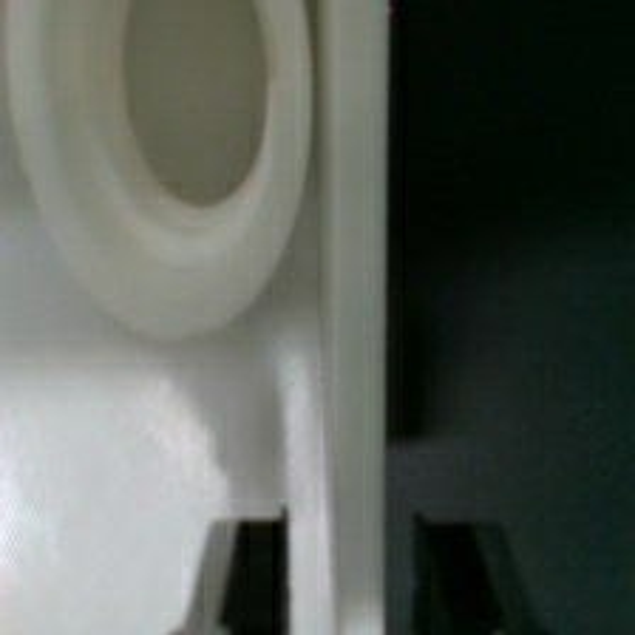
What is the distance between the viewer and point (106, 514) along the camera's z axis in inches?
4.25

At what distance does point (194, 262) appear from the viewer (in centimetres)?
8.3
